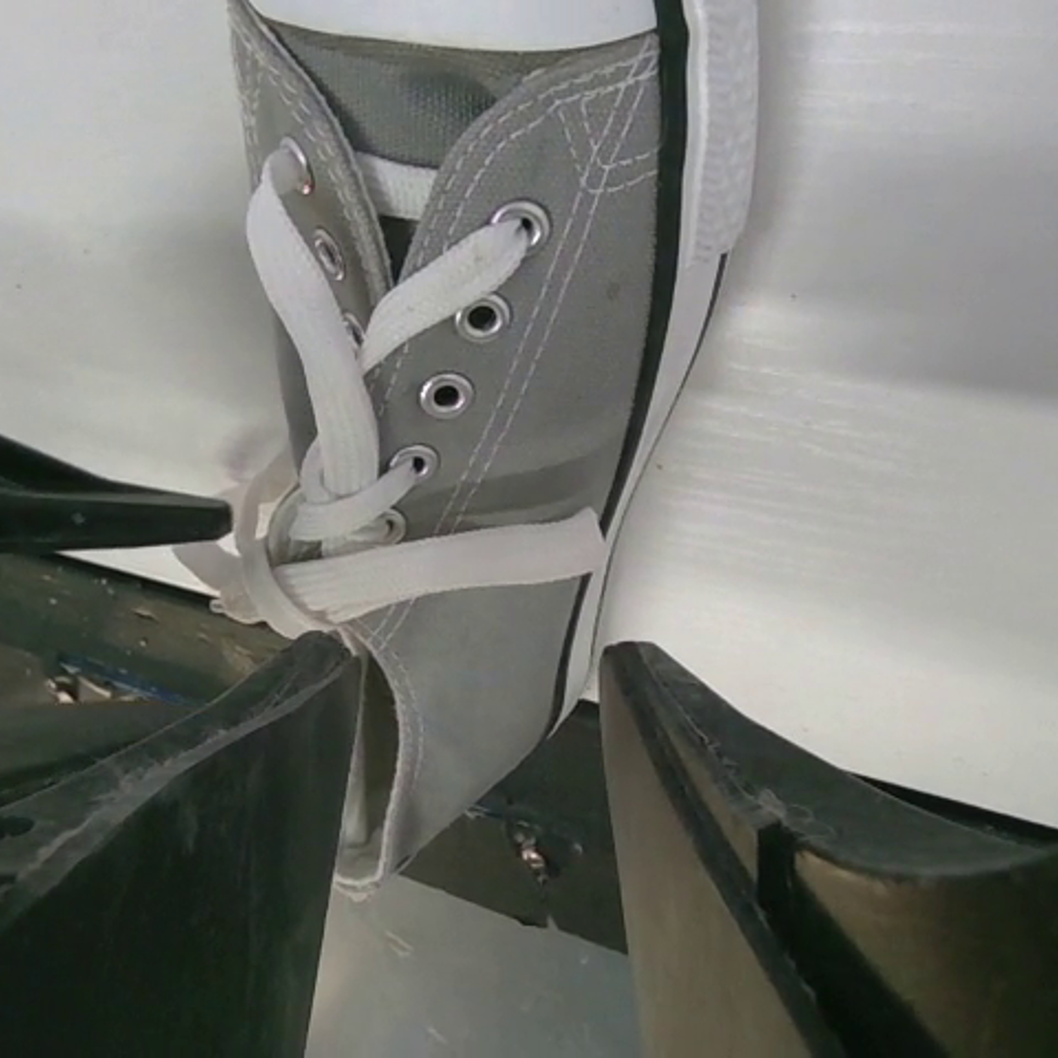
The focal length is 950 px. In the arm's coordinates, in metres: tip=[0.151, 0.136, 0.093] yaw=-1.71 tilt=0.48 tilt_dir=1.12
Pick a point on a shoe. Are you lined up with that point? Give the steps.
Shoe: at (501, 142)
Going straight down, the gripper lands at: (592, 467)
Gap right in the picture ≈ -0.016 m
Gap up in the picture ≈ 0.062 m
Picture right, in the arm's axes = (cos(yaw), sin(yaw)) = (cos(-1.71), sin(-1.71)) = (-0.139, -0.990)
Picture up, in the arm's axes = (-sin(yaw), cos(yaw)) = (0.990, -0.139)
Move = gap right × picture right + gap up × picture up = -0.016 × (-0.139, -0.990) + 0.062 × (0.990, -0.139) = (0.064, 0.007) m
New position = tip + move = (0.151, 0.136) + (0.064, 0.007) = (0.215, 0.143) m
Distance to move = √(0.064² + 0.007²) = 0.064 m
Lined up (within 0.02 m)? 0.064 ≥ 0.02, so no
